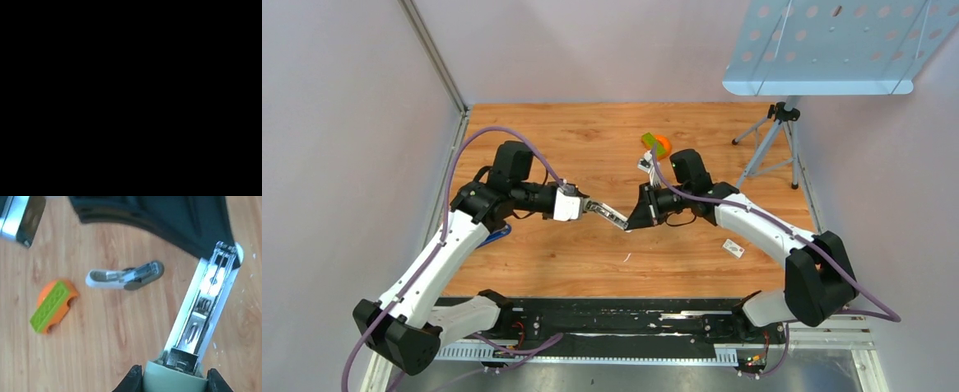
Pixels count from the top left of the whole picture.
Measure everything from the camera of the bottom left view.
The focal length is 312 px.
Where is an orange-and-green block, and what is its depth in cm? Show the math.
Pixel: (54, 305)
Edge pixels: (35, 332), (67, 280)
Span in pixels = √((67 - 35)² + (332 - 280)²) = 61 px
Real span ≈ 10.8 cm
Depth = focal length × real span / span in pixels = 312 × 10.8 / 61 = 55.2 cm
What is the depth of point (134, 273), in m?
0.462
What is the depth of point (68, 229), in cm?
58.1
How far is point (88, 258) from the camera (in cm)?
54.6
